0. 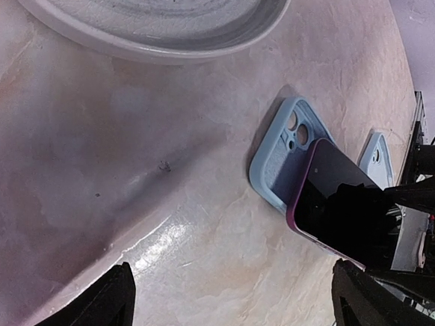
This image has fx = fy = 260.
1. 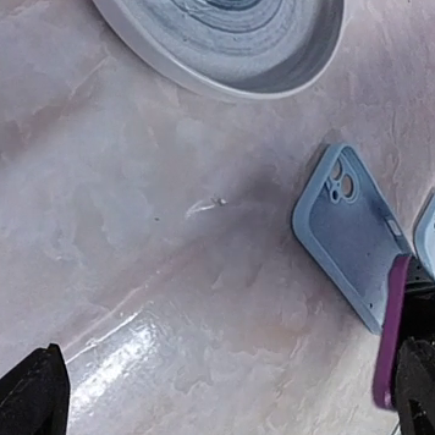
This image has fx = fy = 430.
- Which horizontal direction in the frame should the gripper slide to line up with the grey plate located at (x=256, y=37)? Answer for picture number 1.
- Right.
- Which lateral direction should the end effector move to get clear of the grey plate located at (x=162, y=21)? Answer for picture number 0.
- Right.
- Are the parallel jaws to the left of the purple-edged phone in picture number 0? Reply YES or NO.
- YES.
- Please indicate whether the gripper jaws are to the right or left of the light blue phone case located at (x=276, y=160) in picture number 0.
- Left.
